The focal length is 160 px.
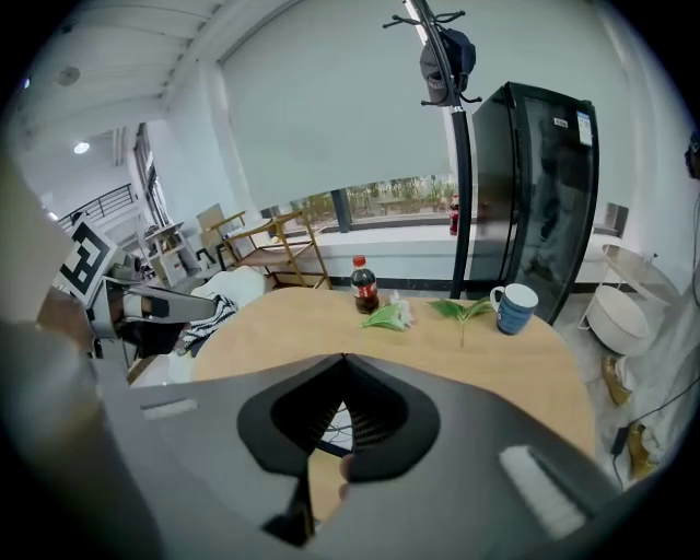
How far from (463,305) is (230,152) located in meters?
1.865

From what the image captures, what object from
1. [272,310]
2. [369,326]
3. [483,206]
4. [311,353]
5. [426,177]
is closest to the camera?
[311,353]

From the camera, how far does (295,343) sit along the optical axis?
372 millimetres

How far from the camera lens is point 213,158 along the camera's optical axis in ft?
3.391

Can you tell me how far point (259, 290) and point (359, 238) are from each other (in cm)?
69.4

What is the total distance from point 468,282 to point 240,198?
1.875 meters

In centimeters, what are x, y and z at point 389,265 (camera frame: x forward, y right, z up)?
(104.5, 26.5, 4.6)

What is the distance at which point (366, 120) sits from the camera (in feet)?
2.497

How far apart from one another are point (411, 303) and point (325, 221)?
116.6 cm

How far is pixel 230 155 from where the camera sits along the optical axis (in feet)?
3.532

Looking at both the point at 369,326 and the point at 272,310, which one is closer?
the point at 369,326

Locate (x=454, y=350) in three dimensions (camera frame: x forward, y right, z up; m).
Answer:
(0.269, 0.203, -0.151)

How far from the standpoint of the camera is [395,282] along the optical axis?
1.092 m

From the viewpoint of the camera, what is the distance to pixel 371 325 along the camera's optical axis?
0.371 m

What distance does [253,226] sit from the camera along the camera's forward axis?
0.930m

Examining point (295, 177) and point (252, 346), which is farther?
point (295, 177)

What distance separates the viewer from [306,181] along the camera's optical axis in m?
1.104

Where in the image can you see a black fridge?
(541, 185)
